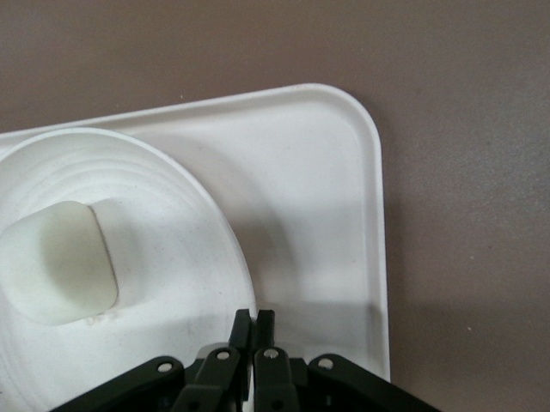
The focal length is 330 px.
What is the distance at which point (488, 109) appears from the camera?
0.474 feet

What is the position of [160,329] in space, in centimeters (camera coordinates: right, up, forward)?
(-6.5, -6.8, 18.4)

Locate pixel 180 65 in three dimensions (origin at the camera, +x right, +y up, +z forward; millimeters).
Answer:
(-56, 82, 192)

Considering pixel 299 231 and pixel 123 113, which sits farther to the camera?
pixel 123 113

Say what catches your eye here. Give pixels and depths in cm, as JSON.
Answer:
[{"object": "bun", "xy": [58, 262], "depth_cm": 16.4}]

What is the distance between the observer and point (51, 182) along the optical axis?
18.2cm

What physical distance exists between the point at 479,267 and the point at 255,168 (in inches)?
4.51

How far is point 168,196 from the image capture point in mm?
174

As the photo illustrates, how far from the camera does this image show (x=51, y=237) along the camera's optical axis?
16.6cm

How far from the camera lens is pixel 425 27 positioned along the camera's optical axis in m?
0.152

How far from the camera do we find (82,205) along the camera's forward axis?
0.598ft

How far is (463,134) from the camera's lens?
14.7 cm

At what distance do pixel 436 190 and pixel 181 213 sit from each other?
12.5 centimetres

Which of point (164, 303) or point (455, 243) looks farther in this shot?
point (164, 303)

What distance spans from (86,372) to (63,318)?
0.050 m

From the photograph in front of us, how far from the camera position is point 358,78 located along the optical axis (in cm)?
16.1

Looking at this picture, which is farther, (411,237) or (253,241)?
(253,241)

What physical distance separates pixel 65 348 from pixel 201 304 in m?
0.094
